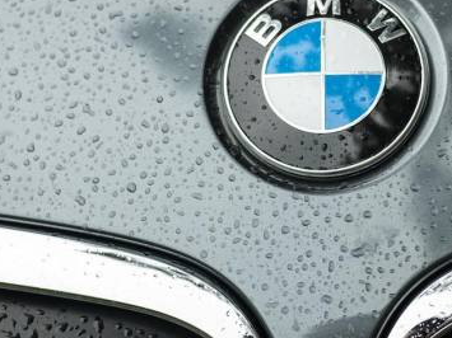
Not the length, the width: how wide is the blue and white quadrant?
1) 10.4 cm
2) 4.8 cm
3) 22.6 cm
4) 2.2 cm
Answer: 2) 4.8 cm
